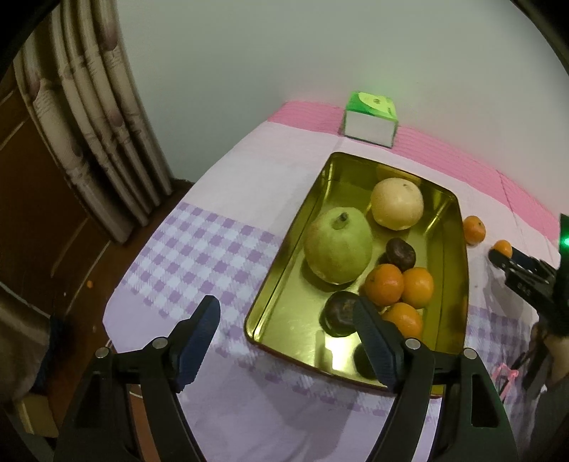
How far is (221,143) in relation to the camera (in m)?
0.69

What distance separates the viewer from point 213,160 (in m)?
0.77

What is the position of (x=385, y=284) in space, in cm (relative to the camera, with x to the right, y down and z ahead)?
(8.5, 3.7, 17.0)

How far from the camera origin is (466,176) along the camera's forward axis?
30.8cm

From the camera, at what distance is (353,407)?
14.1 centimetres

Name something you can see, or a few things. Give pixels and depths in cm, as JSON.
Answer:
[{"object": "pale yellow pear", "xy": [397, 203], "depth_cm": 21.2}, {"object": "toffee tin", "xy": [281, 284], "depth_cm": 20.7}, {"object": "big green guava", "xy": [338, 245], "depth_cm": 16.3}]

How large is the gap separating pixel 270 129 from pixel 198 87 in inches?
14.99

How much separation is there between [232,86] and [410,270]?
0.61 meters

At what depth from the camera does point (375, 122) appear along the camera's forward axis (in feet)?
1.04

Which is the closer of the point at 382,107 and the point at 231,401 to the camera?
the point at 231,401

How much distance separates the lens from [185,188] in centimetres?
100.6

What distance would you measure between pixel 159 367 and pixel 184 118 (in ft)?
2.73

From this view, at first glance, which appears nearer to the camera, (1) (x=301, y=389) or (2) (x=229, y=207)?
(1) (x=301, y=389)

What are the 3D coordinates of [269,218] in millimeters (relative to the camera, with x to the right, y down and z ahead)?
(-19, -26, 256)

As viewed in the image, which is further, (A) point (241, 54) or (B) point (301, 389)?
(A) point (241, 54)

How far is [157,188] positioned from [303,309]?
1.05 metres

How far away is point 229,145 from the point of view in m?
0.68

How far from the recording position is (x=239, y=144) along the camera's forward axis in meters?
0.35
